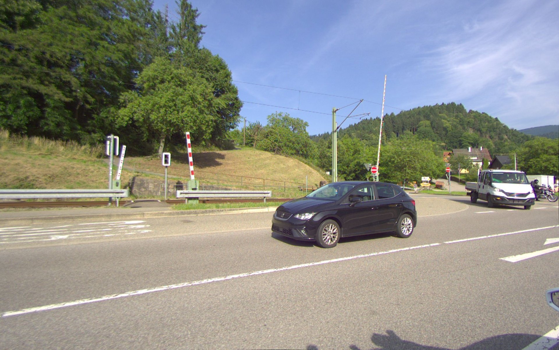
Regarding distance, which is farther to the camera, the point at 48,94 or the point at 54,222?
the point at 48,94

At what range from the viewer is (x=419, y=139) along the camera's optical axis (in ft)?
214

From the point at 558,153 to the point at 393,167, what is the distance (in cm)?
3593

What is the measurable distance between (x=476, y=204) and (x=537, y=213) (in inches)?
158

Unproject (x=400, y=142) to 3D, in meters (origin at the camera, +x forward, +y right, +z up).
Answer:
(64.27, 26.59, 7.54)

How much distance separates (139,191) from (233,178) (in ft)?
29.3

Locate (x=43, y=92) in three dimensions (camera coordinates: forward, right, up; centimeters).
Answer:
(2491, -2072, 705)

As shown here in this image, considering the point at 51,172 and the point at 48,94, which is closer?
the point at 51,172

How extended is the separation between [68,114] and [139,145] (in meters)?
7.53

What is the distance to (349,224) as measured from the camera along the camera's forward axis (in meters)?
6.57

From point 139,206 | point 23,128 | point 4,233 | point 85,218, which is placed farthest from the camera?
point 23,128

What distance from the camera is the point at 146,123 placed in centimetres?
2629

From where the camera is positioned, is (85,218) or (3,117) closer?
(85,218)

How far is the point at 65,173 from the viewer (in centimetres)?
1850

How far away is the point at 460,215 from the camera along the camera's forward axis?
1186 centimetres

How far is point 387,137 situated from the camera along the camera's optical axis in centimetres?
6600

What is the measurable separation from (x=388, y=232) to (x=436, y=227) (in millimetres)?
2103

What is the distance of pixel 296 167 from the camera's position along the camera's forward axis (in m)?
39.5

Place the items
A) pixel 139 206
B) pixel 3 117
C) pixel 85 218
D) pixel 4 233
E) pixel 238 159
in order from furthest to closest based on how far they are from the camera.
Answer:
pixel 238 159 → pixel 3 117 → pixel 139 206 → pixel 85 218 → pixel 4 233

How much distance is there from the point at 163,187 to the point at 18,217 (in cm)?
1230

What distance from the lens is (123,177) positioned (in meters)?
19.6

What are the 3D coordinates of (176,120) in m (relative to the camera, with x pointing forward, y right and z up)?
(24.19, -8.84, 4.56)

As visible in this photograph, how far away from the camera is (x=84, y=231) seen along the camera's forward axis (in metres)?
7.31
